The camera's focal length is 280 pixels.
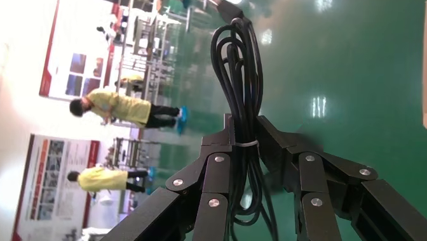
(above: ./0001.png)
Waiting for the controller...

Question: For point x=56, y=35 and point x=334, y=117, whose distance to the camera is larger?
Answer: point x=56, y=35

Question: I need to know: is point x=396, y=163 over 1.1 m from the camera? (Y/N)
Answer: N

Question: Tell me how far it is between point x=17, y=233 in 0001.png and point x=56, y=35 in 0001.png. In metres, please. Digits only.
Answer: 3.34

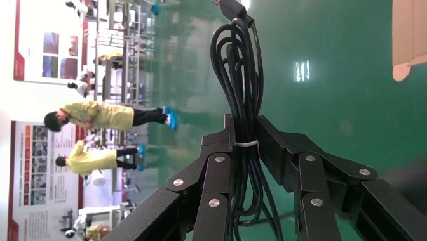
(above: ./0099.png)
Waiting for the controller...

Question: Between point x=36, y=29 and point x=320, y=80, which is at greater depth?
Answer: point x=36, y=29

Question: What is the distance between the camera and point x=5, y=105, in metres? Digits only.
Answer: 4.57

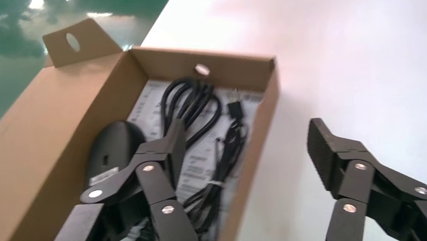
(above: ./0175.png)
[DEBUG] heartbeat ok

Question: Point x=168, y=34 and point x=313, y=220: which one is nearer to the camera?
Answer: point x=313, y=220

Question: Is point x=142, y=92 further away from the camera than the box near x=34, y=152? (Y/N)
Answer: Y

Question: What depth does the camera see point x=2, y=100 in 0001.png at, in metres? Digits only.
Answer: 4.62

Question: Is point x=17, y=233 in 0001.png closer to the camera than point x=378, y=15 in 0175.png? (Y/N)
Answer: N

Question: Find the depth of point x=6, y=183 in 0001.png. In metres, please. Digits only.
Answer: 4.69

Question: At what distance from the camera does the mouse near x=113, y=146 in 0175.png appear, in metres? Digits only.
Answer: 0.28

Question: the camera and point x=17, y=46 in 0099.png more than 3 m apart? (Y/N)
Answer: Y

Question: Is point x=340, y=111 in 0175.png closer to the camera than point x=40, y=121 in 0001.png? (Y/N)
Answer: Y

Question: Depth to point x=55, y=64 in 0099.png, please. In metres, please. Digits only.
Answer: 4.58

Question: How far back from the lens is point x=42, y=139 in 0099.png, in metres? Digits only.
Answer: 4.80

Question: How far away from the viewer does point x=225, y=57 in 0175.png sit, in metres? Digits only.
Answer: 0.29

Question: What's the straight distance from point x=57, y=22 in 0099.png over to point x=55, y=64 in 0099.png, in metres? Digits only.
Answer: 0.69

